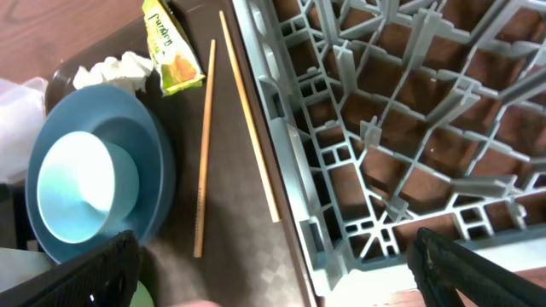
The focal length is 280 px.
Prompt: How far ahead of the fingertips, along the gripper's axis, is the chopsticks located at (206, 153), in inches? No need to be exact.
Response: 8 inches

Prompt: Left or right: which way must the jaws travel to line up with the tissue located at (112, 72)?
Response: left

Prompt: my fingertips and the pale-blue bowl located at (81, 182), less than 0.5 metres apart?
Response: yes

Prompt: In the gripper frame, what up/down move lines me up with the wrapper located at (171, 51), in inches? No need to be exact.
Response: 2 inches up

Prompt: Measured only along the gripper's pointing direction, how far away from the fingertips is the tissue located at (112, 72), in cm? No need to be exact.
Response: 28 centimetres

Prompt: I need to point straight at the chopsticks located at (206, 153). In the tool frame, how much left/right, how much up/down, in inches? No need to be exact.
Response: 3 inches left, 2 inches down

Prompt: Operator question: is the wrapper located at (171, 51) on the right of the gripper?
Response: no

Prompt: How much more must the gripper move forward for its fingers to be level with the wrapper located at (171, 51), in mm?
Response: 253 millimetres

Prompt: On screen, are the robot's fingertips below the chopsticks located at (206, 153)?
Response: yes

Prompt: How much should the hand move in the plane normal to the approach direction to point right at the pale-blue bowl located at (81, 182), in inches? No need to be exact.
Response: 9 inches left, 4 inches down

